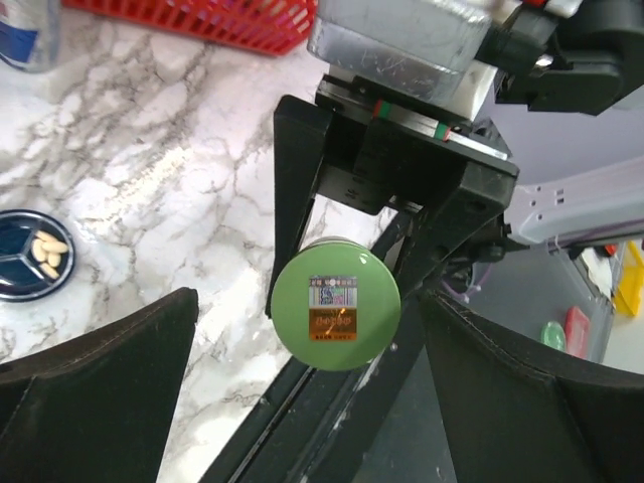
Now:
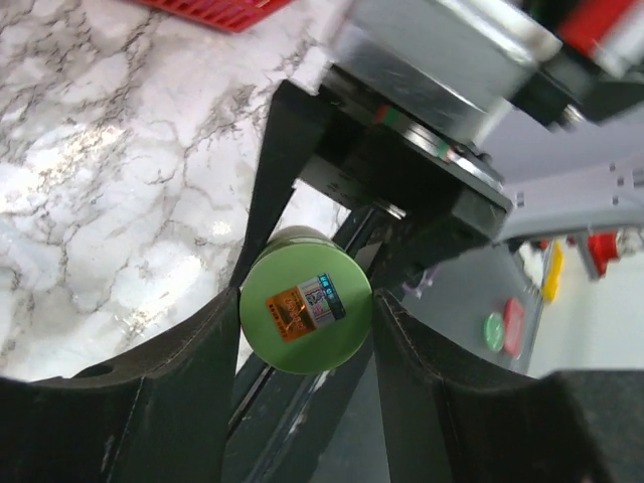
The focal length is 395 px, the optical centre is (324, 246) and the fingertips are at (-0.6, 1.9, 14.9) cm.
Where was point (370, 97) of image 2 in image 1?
[365, 97]
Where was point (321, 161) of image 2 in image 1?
[336, 170]
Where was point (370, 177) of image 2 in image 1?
[381, 174]
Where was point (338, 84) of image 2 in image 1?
[334, 91]
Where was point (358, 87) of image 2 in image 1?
[352, 90]
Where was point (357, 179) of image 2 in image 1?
[370, 180]
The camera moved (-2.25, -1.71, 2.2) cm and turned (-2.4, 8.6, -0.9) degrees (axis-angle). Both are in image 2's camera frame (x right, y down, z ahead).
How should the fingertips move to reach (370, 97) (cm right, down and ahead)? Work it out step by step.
In image 1: (365, 97)
Lens distortion: small
Without the rotation = (365, 97) rotated by (2.4, -8.6, 0.9) degrees = (308, 79)
Disparity in x = 308 - 370 = -62 px
Pixels from centre = 308 - 324 = -16 px
Depth = (focal length × move right - pixels from centre × move ahead) / disparity = (395 × (-2.25) - (-16) × 2.2) / (-62) = (-888.75 - (-35.2)) / (-62) = -853.55 / (-62) = 13.8 cm
Right of the camera = (x - centre x) × depth / focal length = (370 - 324) × 13.8 / 395 = 1.6 cm
Down from the camera = (y - centre y) × depth / focal length = (97 - 246) × 13.8 / 395 = -5.2 cm
Offset = (right, down, depth) - fingertips = (1.6, -5.2, 13.8) - (-0.6, 1.9, 14.9) = (2.2, -7.1, -1.1) cm
Is that point where the fingertips would close? no
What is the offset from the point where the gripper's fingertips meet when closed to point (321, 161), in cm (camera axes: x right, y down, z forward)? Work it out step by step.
In image 1: (336, 170)
Lens distortion: small
Without the rotation = (336, 170) rotated by (2.4, -8.6, 0.9) degrees = (278, 152)
Disparity in x = 278 - 321 = -43 px
Pixels from centre = 278 - 324 = -46 px
Depth = (focal length × move right - pixels from centre × move ahead) / disparity = (395 × (-2.25) - (-46) × 2.2) / (-43) = (-888.75 - (-101.2)) / (-43) = -787.55 / (-43) = 18.3 cm
Right of the camera = (x - centre x) × depth / focal length = (321 - 324) × 18.3 / 395 = -0.1 cm
Down from the camera = (y - centre y) × depth / focal length = (161 - 246) × 18.3 / 395 = -3.9 cm
Offset = (right, down, depth) - fingertips = (-0.1, -3.9, 18.3) - (-0.6, 1.9, 14.9) = (0.5, -5.8, 3.4) cm
Is that point where the fingertips would close? no
